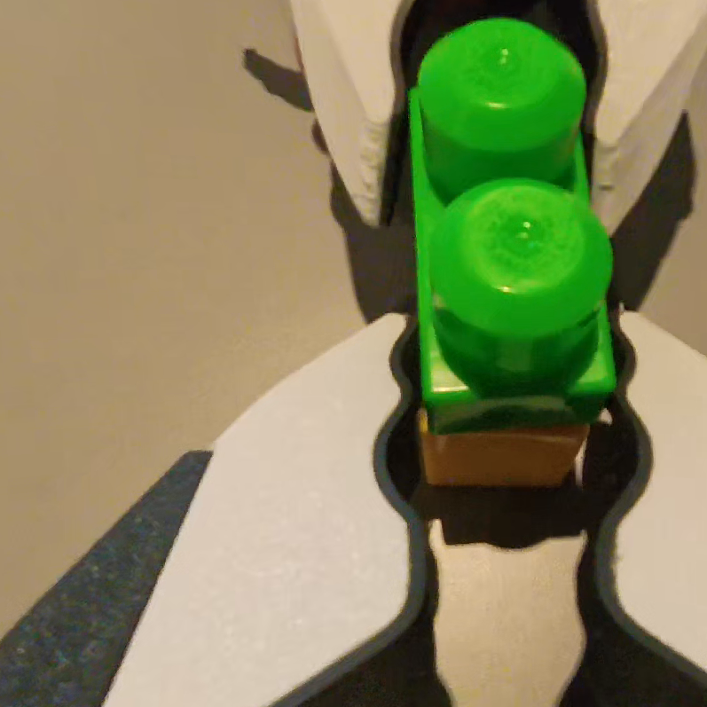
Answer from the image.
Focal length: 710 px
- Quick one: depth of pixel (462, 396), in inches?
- Estimated at 4 inches.
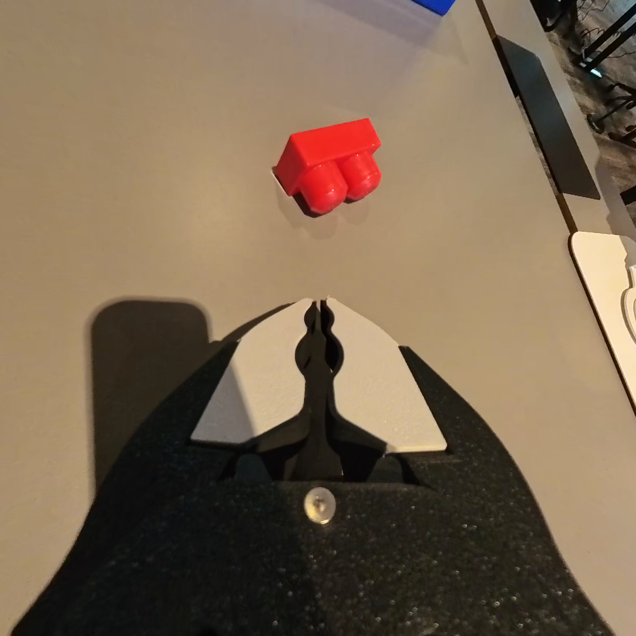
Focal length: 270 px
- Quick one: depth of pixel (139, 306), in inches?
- Estimated at 5 inches.
